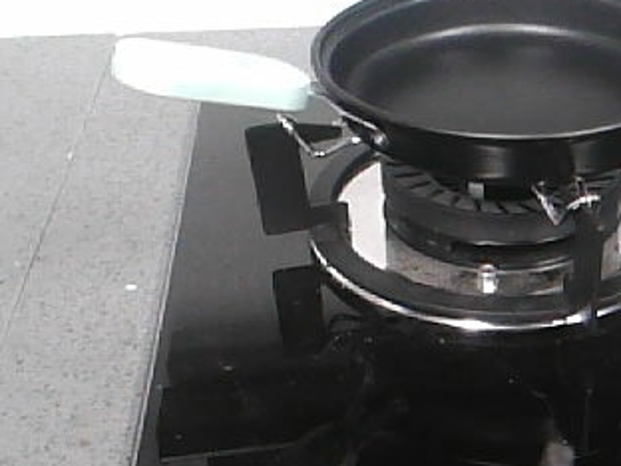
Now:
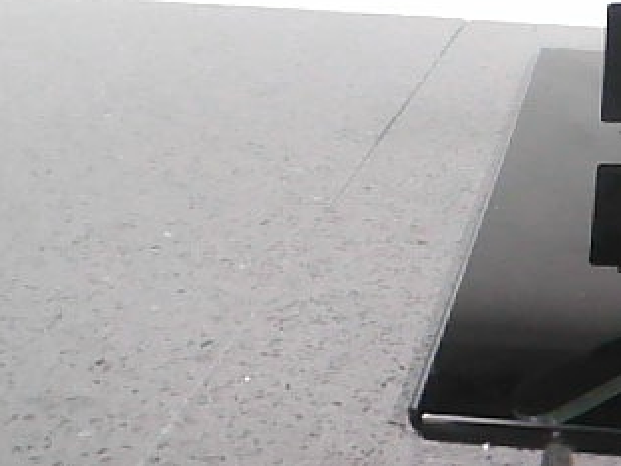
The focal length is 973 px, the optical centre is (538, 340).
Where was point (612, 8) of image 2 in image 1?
[250, 135]
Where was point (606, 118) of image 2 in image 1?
[269, 232]
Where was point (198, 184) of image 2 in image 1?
out of view
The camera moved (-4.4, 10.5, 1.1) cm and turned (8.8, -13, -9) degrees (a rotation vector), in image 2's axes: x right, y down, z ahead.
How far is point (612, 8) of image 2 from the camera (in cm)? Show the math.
Same point in image 1: (250, 135)
Lens distortion: small
Corrected for the turn = (250, 135) rotated by (-8.8, 13, 9) degrees = (504, 269)
Shift in y = 269 - 8 = 261 px
Pixels from centre = 269 - 340 = -71 px
Depth = (focal length * move down - pixels from centre * move ahead) / shift = (973 * 10.5 - (-71) * 1.1) / 261 = (10216.5 - (-78.1)) / 261 = 10294.6 / 261 = 39.4 cm
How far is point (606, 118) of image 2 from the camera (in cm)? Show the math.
Same point in image 1: (269, 232)
Lens distortion: small
Corrected for the turn = (269, 232) rotated by (-8.8, 13, 9) degrees = (505, 361)
Shift in y = 361 - 118 = 243 px
Pixels from centre = 361 - 340 = 21 px
Depth = (focal length * move down - pixels from centre * move ahead) / shift = (973 * 10.5 - 21 * 1.1) / 243 = (10216.5 - 23.1) / 243 = 10193.4 / 243 = 41.9 cm
